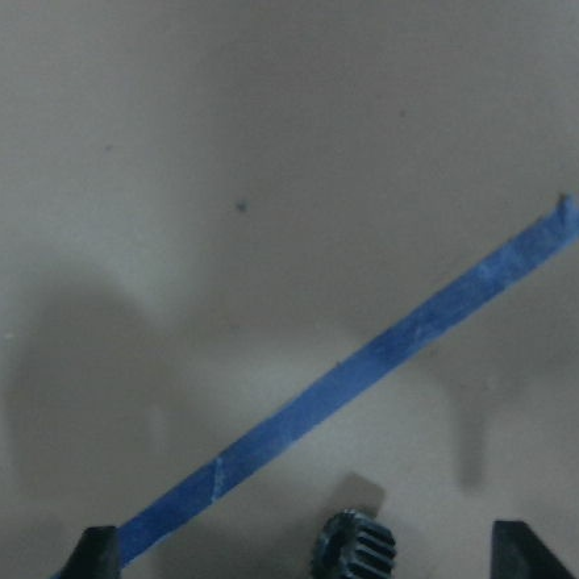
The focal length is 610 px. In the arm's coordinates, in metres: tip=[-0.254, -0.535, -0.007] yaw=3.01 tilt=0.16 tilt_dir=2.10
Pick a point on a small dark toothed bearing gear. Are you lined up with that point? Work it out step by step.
Small dark toothed bearing gear: pixel (353, 555)
Where the gripper would land: (299, 531)
Offset right in the image ≈ 0.011 m
Offset up in the image ≈ -0.001 m
Image right, in the arm's axes = (cos(yaw), sin(yaw)) = (cos(3.01), sin(3.01)) = (-0.991, 0.131)
Image up, in the arm's axes = (-sin(yaw), cos(yaw)) = (-0.131, -0.991)
Move = offset right * image right + offset up * image up = 0.011 * (-0.991, 0.131) + (-0.001) * (-0.131, -0.991) = (-0.011, 0.002) m
New position = tip + move = (-0.254, -0.535) + (-0.011, 0.002) = (-0.265, -0.533) m
Length of the move = sqrt((-0.011)^2 + 0.002^2) = 0.011 m
Lined up (within 0.02 m)? 0.011 < 0.02, so yes
